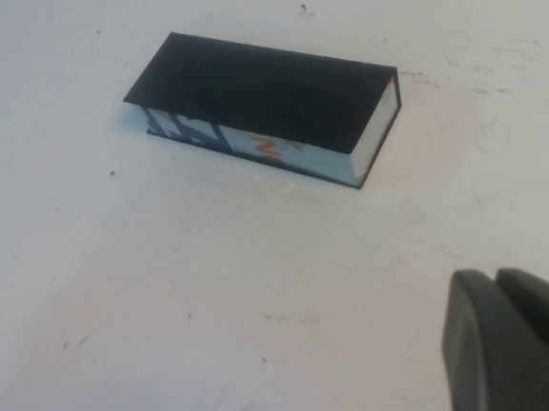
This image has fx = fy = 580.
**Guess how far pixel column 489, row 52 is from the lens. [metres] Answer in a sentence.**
Its depth is about 0.375 m.

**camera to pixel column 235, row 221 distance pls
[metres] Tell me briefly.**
0.361 m from the camera.

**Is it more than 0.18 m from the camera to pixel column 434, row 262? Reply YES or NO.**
YES

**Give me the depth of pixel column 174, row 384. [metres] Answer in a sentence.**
It's 0.315 m away.

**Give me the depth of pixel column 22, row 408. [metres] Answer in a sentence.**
I'd estimate 0.334 m.

